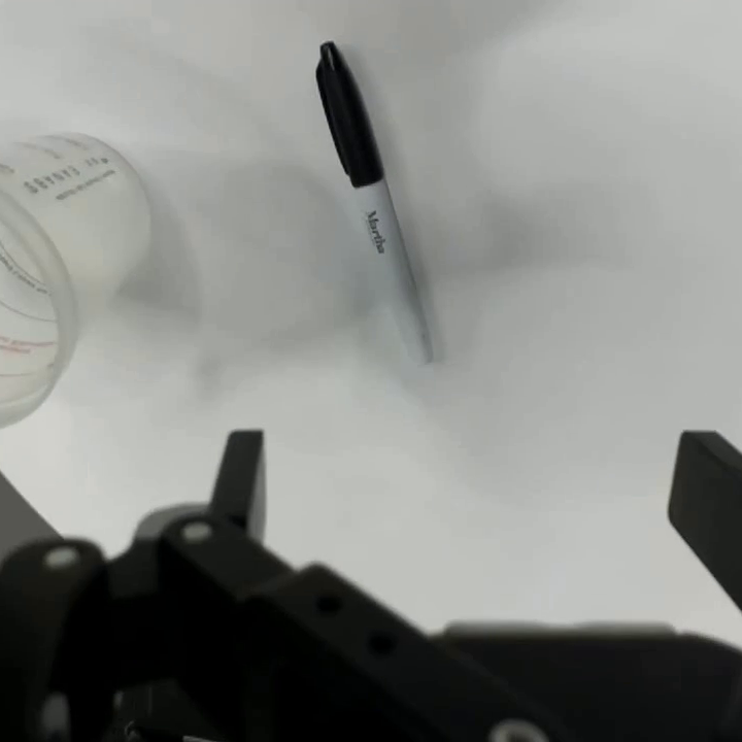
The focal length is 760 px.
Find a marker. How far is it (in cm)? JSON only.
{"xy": [343, 106], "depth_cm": 28.7}
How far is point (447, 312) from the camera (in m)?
0.332
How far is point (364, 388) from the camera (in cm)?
35.7
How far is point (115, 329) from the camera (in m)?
0.361
